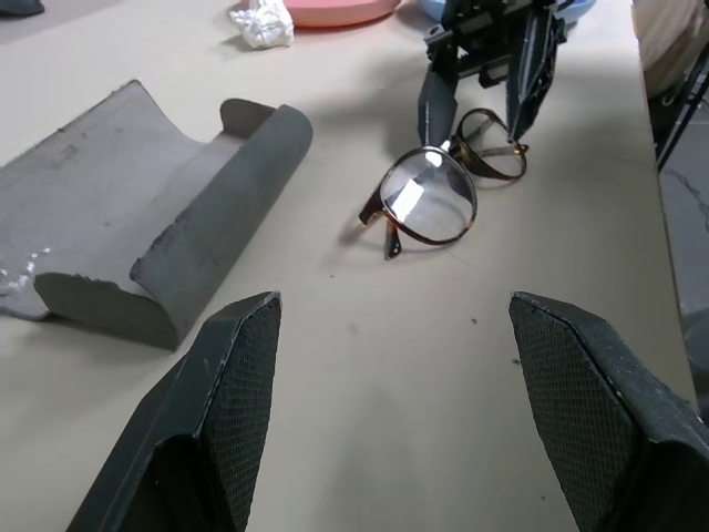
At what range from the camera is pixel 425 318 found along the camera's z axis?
0.586ft

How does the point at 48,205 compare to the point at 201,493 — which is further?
the point at 48,205

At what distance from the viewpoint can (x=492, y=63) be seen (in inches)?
10.65

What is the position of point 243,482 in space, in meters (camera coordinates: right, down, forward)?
(-0.018, 0.036, 0.073)

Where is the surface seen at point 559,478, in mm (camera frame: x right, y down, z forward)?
(38, 39, 80)

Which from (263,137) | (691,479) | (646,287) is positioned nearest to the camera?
(691,479)

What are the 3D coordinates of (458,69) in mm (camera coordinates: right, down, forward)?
(65, -125, 275)

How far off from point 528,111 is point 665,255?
94 mm

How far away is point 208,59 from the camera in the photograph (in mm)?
400

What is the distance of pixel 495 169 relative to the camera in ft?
0.83

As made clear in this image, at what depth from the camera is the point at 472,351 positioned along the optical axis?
6.54 inches

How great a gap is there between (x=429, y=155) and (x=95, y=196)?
18.0 centimetres

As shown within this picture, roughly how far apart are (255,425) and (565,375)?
0.06 meters

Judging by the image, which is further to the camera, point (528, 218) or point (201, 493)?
point (528, 218)

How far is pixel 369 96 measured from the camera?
0.33m

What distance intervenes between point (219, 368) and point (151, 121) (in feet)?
0.84

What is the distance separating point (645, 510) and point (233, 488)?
6.0 cm

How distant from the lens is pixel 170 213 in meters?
0.23

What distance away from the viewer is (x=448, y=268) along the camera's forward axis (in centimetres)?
19.9

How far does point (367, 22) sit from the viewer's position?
0.47m

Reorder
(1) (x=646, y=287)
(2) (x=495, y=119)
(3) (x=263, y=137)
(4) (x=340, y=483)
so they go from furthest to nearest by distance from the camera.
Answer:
1. (2) (x=495, y=119)
2. (3) (x=263, y=137)
3. (1) (x=646, y=287)
4. (4) (x=340, y=483)

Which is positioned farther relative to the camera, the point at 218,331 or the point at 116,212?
the point at 116,212

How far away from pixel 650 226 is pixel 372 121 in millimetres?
177
